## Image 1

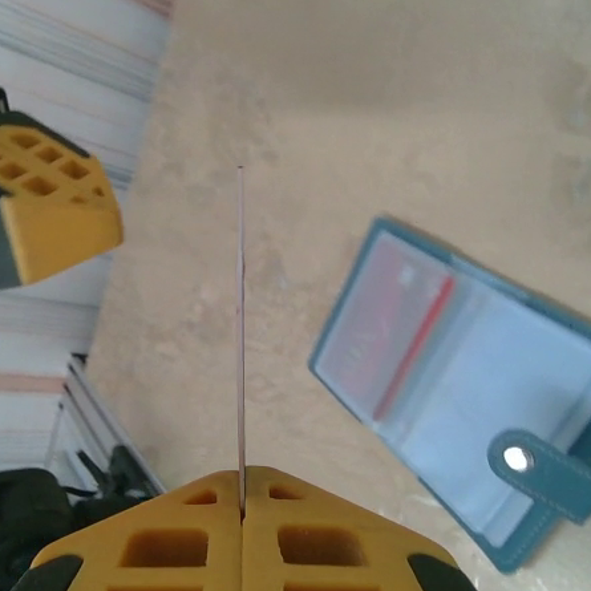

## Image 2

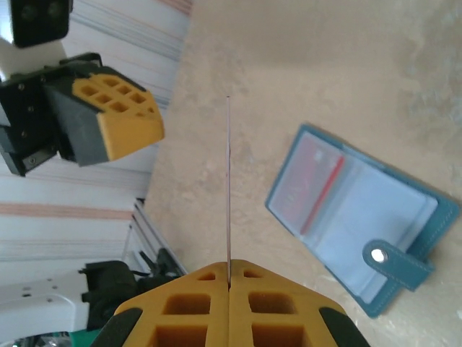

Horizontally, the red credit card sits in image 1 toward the right.
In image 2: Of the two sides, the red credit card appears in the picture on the right.
